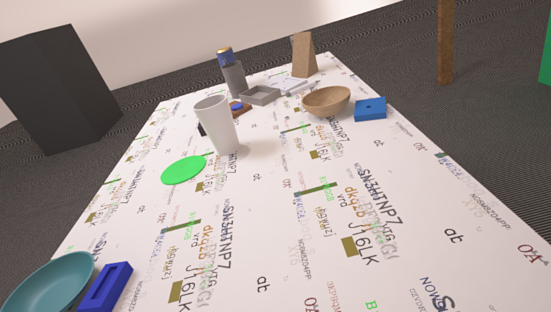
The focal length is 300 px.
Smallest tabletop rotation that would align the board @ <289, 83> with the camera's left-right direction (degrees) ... 56
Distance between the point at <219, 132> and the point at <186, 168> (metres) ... 0.107
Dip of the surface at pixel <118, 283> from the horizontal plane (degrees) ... 89
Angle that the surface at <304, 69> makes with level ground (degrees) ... 66
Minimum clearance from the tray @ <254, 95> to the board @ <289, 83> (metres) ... 0.017
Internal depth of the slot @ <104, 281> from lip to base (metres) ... 0.005
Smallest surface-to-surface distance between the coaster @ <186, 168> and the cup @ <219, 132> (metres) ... 0.028
